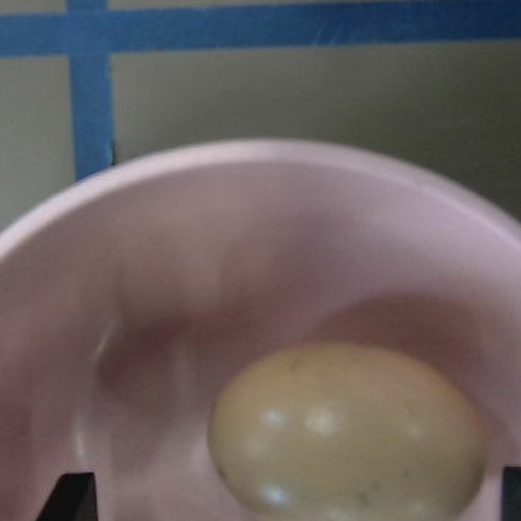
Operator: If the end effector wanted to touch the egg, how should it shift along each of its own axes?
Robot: Right by 9 millimeters, up by 21 millimeters, back by 26 millimeters
